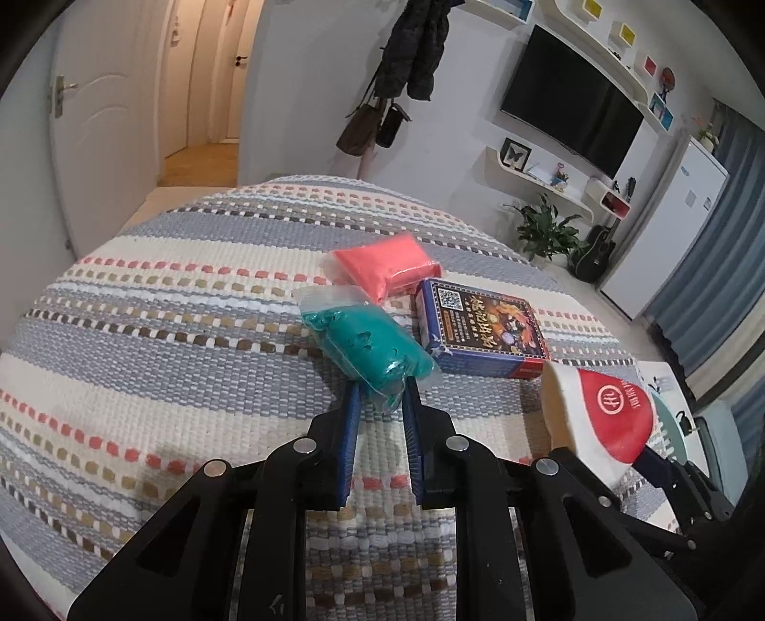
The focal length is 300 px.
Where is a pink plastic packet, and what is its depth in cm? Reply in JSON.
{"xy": [391, 266], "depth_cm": 18.4}
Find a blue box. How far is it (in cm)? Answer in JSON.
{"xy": [474, 330], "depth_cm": 17.1}
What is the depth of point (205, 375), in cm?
12.5
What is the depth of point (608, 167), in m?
1.41
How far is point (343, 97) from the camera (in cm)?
117.9
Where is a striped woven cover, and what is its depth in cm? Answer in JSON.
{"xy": [168, 354], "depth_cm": 12.4}
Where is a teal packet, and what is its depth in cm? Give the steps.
Pixel: (362, 339)
Opposite edges: (334, 362), (385, 311)
Apparent span = √((385 - 334)² + (362 - 311)²) = 72 px
Physical span ≈ 3.2 cm
Distance from the camera = focal length · physical span / apparent span = 300 · 3.2 / 72 = 13.3 cm
